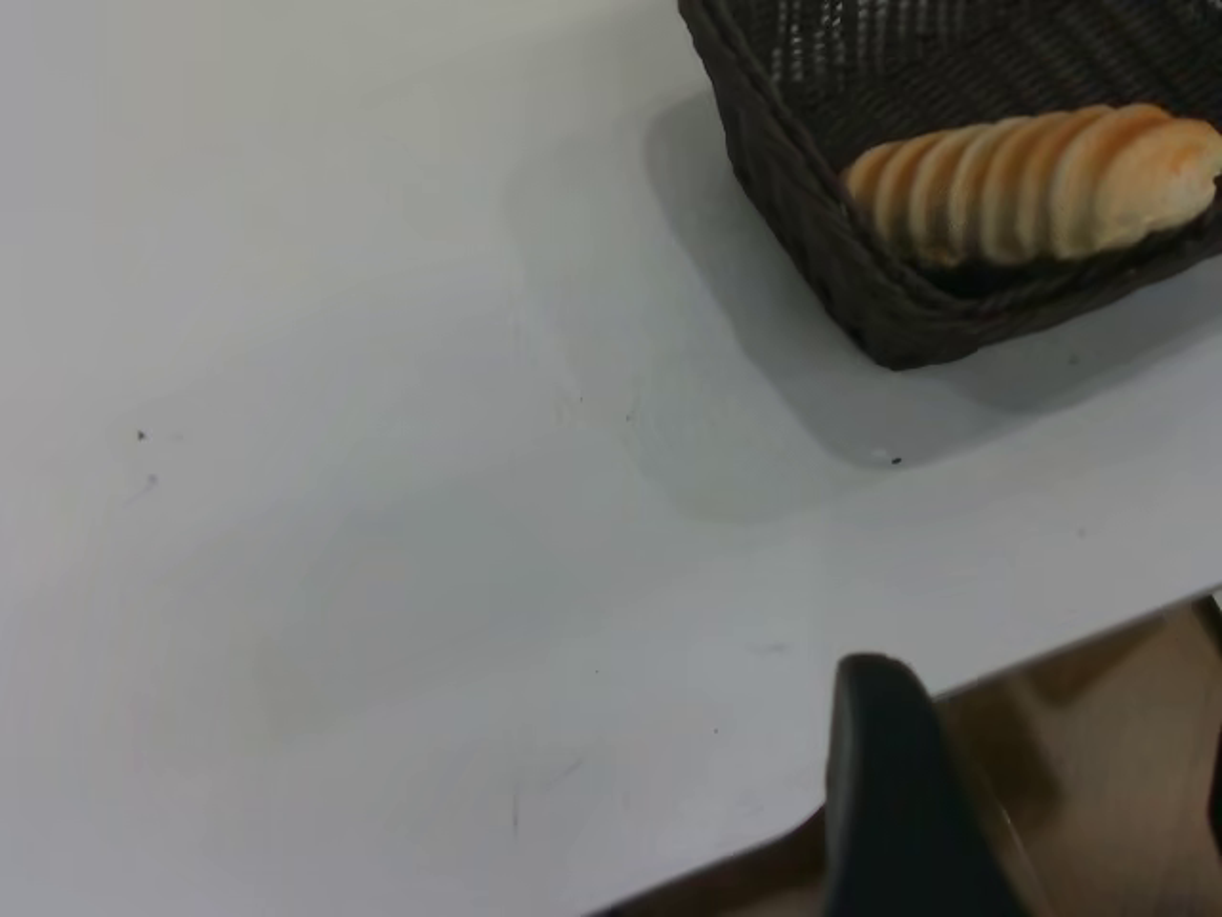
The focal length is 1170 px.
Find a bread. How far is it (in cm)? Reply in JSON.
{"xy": [1039, 182], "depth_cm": 37.7}
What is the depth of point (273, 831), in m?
0.403
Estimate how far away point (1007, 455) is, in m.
0.457
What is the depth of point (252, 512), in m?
0.449
